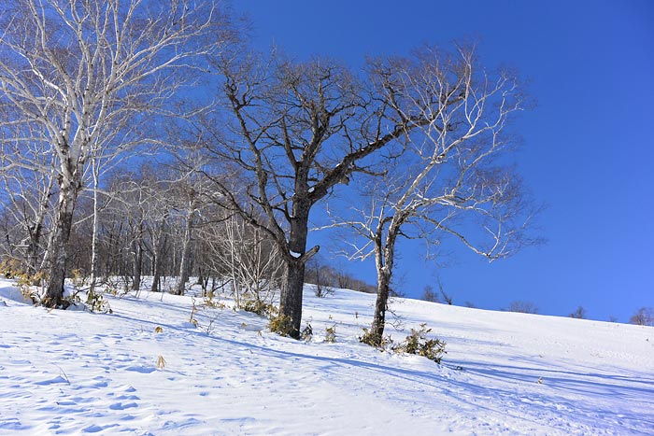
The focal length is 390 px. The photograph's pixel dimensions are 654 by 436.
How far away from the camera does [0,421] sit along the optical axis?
2344mm

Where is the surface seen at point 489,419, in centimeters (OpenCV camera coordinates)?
(182, 226, 441)

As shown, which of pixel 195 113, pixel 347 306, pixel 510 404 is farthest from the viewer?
pixel 347 306

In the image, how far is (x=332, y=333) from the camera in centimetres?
1023

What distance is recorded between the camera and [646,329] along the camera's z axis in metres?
26.1

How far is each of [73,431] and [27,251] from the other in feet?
48.0

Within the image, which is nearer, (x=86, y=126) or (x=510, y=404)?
(x=510, y=404)

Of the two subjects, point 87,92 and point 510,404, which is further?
point 87,92

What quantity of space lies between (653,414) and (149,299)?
13.7 metres

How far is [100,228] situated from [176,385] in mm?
34966

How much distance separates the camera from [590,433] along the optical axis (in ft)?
15.7

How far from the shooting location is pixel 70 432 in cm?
235

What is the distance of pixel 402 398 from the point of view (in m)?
4.55

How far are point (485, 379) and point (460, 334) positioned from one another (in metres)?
10.3

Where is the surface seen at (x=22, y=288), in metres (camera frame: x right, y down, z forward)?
(-6.31, 1.45, 8.16)

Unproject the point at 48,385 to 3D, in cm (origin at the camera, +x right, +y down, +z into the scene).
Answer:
(-222, 133, 313)

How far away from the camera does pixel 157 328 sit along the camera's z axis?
6648 mm

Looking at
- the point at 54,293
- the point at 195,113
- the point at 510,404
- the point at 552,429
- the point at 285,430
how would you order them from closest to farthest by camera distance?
1. the point at 285,430
2. the point at 552,429
3. the point at 510,404
4. the point at 54,293
5. the point at 195,113

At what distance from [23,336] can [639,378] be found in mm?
14789

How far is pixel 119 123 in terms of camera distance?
10.6m

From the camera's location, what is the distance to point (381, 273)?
1186 centimetres

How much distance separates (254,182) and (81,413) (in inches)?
322

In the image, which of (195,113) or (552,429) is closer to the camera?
(552,429)
